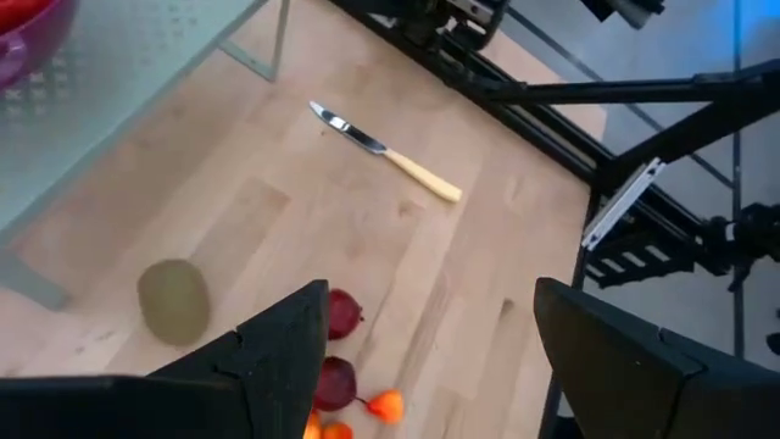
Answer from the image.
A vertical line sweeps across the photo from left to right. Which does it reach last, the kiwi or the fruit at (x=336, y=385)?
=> The fruit
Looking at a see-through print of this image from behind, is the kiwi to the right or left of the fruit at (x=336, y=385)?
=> Right
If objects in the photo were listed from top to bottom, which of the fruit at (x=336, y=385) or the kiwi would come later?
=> The fruit
